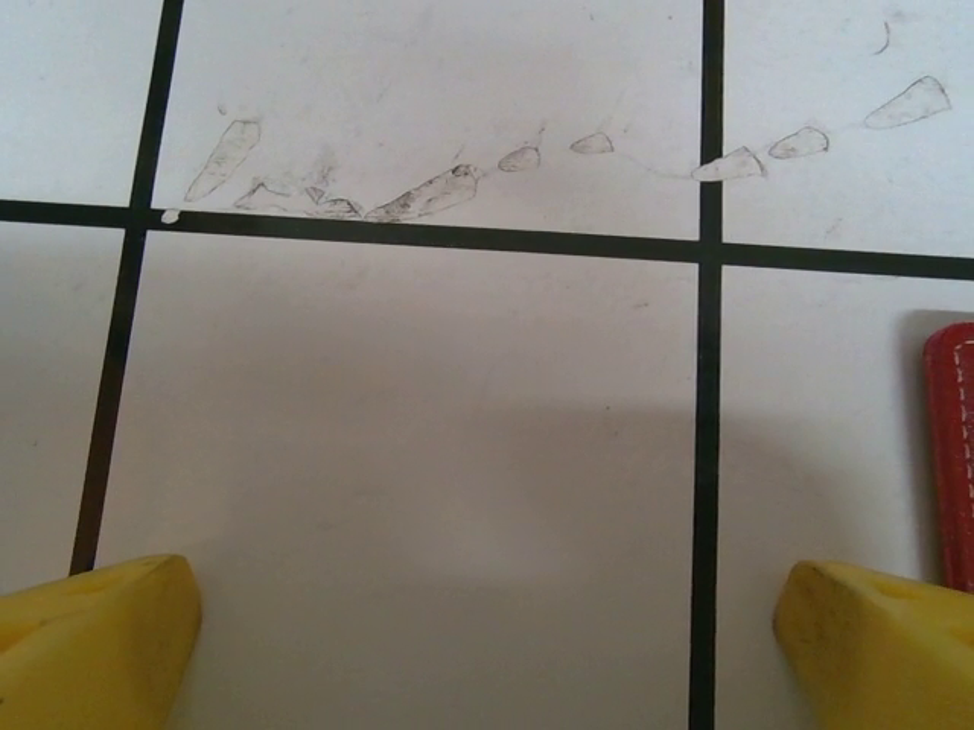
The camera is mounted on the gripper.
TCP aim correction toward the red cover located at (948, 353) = right 72 mm, up 33 mm
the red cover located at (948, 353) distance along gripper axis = 17 mm
